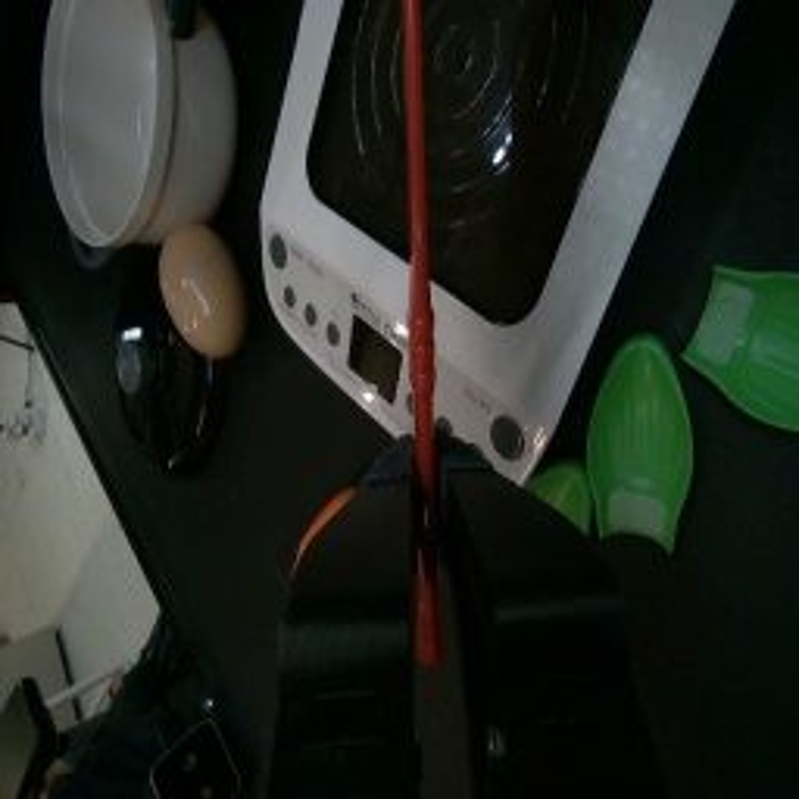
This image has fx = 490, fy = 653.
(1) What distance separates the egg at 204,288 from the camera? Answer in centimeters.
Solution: ~25.2 cm
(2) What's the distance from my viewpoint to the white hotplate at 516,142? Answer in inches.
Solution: ~6.3 in
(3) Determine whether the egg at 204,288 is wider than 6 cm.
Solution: no
